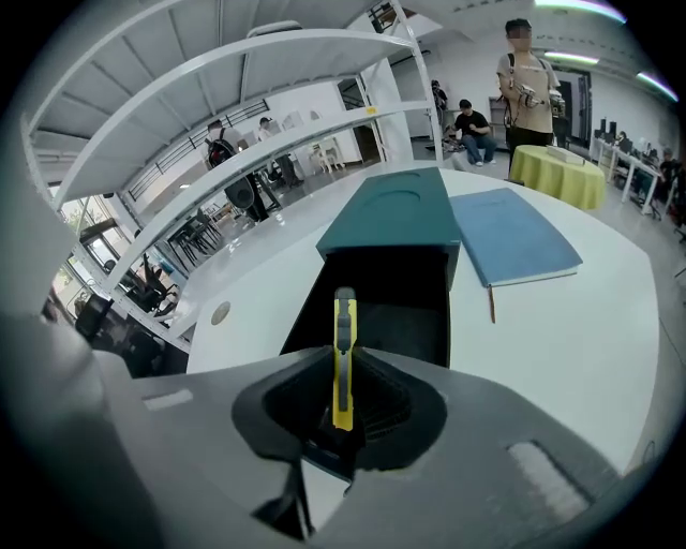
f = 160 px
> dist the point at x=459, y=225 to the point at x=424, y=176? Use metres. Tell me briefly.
The straight-line distance between the point at x=459, y=225 and the point at x=424, y=176 is 0.102 metres.
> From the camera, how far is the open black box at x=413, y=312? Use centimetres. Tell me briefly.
The open black box at x=413, y=312 appears at a camera distance of 16.3 centimetres.
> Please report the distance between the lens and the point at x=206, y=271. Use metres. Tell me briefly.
The estimated depth of the point at x=206, y=271 from the camera is 0.842 metres.
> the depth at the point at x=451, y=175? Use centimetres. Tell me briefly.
The distance from the camera to the point at x=451, y=175 is 35.8 centimetres.
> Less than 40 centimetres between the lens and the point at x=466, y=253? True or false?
true
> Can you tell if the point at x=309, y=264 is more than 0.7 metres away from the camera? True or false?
false
